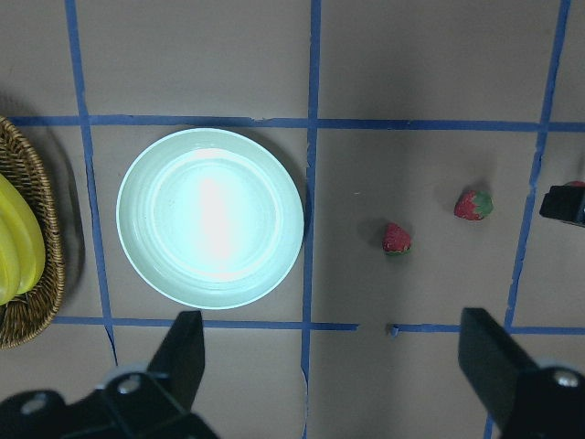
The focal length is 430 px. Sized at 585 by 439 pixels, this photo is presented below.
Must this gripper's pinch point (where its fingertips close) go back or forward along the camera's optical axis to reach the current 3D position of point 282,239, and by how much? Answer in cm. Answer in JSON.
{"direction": "forward", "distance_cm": 30.5}

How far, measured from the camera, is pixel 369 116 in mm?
440

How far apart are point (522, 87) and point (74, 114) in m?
0.459

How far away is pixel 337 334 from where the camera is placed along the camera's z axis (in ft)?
1.681

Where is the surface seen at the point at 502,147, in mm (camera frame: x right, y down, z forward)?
(212, -73, 447)

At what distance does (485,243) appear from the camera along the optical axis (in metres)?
0.478

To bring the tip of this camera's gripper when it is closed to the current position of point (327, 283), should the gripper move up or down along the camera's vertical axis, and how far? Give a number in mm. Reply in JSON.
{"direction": "down", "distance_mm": 38}

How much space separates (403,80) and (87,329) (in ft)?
1.511

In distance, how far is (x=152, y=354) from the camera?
524 mm

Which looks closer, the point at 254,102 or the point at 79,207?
the point at 254,102

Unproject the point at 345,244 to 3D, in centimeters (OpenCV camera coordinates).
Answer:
(5.2, 3.0, 48.0)

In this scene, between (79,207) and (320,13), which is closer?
(320,13)

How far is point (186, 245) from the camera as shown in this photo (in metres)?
0.474

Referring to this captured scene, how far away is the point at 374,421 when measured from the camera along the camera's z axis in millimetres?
548

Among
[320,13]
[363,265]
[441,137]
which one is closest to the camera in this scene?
[320,13]

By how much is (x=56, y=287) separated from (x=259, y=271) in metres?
0.218

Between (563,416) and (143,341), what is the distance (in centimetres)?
50.7

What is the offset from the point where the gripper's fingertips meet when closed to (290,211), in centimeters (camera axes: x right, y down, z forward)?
(-2.2, -4.5, 29.3)

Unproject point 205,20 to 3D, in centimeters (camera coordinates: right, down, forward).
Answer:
(-9.2, -19.2, 41.6)

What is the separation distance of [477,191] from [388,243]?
0.106 m

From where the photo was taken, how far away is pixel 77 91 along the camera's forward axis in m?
0.436

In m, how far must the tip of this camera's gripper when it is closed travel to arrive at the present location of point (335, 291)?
0.342

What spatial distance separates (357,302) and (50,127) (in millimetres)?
385

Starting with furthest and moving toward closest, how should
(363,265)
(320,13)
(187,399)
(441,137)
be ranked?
1. (363,265)
2. (441,137)
3. (320,13)
4. (187,399)

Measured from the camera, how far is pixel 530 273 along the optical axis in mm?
488

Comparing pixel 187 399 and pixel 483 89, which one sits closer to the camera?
pixel 187 399

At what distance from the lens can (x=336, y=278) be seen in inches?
19.36
